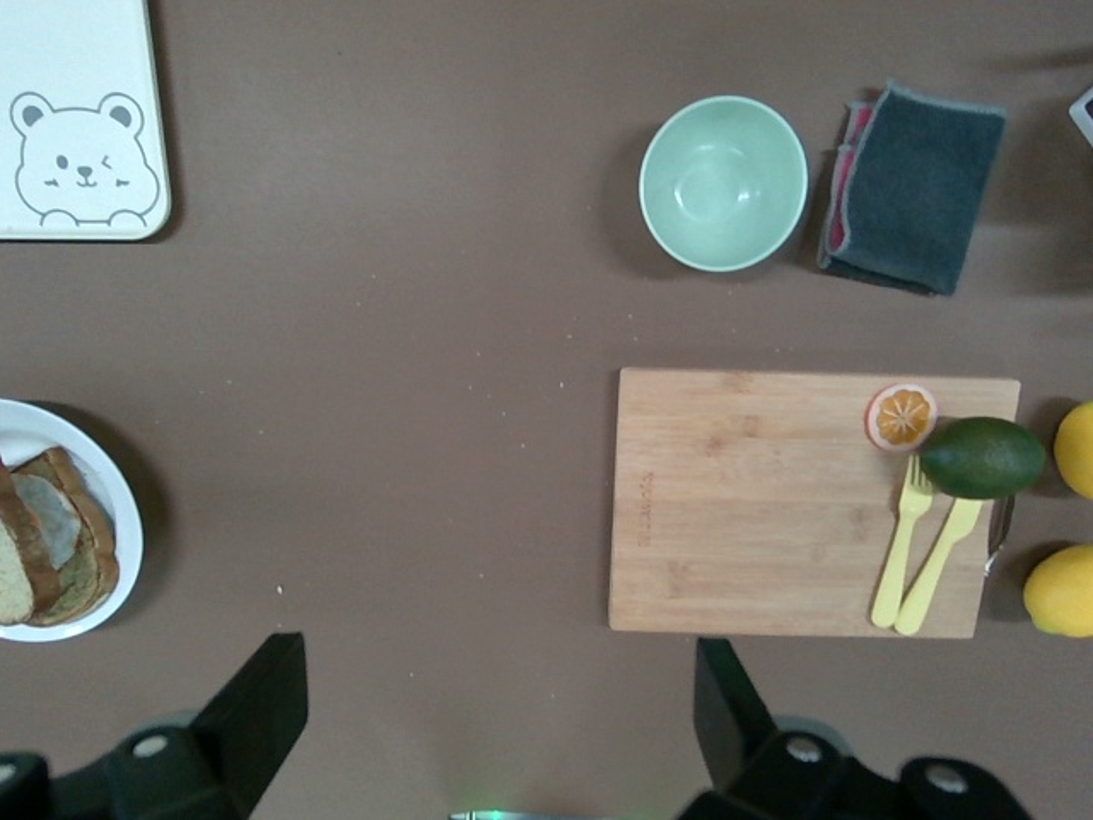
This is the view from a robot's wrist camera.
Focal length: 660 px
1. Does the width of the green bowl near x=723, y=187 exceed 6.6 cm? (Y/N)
Y
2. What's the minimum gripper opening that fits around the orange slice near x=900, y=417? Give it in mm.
Roughly 57 mm.
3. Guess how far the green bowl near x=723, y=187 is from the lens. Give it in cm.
It's roughly 50.7 cm from the lens.
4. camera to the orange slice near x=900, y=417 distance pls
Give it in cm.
Close to 54.1 cm.
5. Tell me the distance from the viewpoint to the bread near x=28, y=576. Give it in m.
0.523 m.
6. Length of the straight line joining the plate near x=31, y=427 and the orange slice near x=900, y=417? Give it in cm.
About 72.2 cm.
